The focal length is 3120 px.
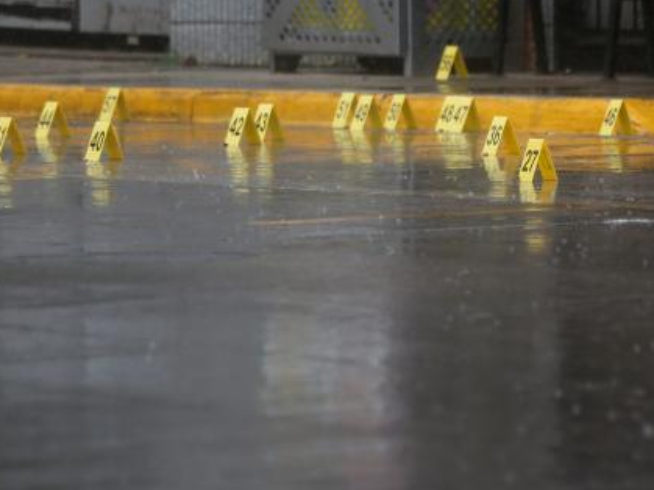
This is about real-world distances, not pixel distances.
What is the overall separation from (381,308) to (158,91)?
37.5 ft

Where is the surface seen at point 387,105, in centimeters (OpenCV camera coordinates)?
(38, -88, 1964)

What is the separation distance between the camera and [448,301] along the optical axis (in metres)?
9.91

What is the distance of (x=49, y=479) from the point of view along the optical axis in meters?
6.77

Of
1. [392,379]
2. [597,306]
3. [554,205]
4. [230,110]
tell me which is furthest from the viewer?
[230,110]

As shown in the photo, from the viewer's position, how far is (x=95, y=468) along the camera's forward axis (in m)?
6.89

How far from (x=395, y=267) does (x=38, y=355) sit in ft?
8.11

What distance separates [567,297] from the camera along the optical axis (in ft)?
32.8

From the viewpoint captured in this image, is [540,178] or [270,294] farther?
[540,178]

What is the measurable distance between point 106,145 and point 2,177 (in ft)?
4.95

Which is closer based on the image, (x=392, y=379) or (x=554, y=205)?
(x=392, y=379)

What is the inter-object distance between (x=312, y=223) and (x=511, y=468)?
234 inches

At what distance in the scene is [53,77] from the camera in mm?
22924

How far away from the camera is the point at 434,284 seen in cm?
1041

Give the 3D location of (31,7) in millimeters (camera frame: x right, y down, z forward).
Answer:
(-2527, -2041, 26872)

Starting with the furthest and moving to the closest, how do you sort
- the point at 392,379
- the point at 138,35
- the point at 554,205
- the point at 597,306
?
the point at 138,35
the point at 554,205
the point at 597,306
the point at 392,379

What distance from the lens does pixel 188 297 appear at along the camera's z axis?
10116 mm

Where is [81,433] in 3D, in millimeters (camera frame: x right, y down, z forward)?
(-579, 444, 7401)

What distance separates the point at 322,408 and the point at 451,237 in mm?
4336

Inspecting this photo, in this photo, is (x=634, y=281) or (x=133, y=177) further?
(x=133, y=177)

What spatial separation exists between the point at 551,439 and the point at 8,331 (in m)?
2.54

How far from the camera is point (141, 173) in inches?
620

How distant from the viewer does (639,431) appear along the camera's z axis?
733 centimetres
